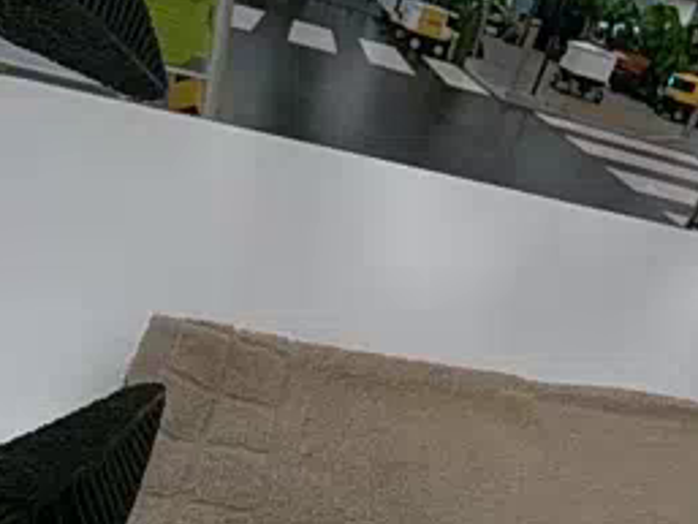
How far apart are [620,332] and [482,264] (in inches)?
4.98

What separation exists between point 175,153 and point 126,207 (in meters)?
0.124

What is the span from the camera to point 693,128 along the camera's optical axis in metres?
5.384

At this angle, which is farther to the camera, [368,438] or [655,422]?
[655,422]

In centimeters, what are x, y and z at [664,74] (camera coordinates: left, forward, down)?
(-316.7, 559.5, -188.7)

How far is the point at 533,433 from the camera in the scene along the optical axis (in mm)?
318

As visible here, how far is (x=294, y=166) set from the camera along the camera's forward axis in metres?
0.600

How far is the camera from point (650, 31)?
5.468m

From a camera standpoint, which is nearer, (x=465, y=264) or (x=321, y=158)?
(x=465, y=264)

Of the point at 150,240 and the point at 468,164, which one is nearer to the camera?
the point at 150,240

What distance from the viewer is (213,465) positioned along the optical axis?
24.8 centimetres

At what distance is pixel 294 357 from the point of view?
1.004 ft

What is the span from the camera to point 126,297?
352 mm

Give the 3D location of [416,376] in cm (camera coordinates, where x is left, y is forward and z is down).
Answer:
(-3.8, 32.3, 6.2)

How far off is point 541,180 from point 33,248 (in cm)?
377.7

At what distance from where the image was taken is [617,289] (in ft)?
1.777

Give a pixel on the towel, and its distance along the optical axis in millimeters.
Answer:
(501, 460), 300 millimeters

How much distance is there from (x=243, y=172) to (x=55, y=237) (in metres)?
0.200
